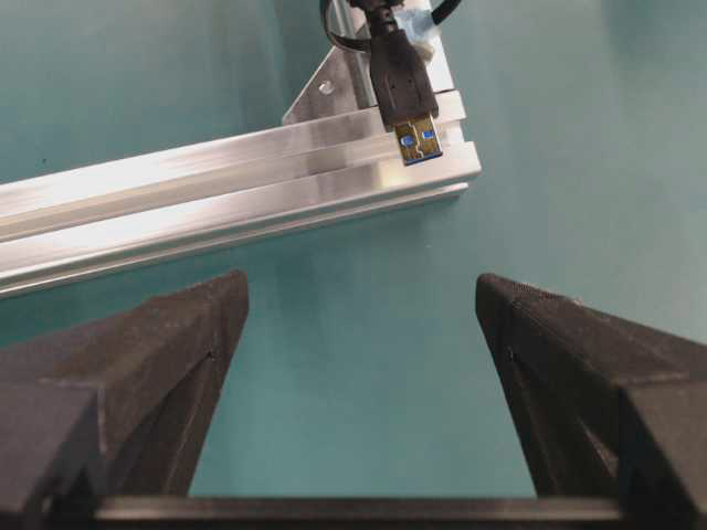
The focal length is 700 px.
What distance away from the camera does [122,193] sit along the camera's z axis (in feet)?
0.758

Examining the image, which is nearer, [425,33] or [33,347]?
[33,347]

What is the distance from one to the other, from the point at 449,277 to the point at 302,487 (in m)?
0.090

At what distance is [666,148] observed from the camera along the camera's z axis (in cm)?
27.1

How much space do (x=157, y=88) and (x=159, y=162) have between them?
0.150 ft

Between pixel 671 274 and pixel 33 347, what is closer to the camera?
pixel 33 347

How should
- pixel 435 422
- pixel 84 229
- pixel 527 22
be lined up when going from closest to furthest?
pixel 84 229
pixel 435 422
pixel 527 22

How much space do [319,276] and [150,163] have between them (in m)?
0.070

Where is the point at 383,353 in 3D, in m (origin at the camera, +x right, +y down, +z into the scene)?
(0.015, 0.033, 0.250)

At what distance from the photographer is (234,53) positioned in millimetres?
267

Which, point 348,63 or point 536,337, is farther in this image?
point 348,63

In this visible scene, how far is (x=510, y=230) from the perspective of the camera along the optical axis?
26.2 centimetres

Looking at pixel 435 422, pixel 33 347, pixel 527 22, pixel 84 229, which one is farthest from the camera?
pixel 527 22

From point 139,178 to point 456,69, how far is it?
0.128 m

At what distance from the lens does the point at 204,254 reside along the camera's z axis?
0.251 m

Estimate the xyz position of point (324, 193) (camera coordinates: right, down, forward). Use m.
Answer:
(-0.006, -0.022, 0.231)

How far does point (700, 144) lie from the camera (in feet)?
0.894

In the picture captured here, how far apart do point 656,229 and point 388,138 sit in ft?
0.365

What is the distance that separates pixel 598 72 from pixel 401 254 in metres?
0.108

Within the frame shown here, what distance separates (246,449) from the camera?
0.790 ft

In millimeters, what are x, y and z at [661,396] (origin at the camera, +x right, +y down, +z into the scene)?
(41, 17, 89)

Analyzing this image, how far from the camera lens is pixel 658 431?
8.3 cm

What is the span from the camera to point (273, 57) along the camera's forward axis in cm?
26.7
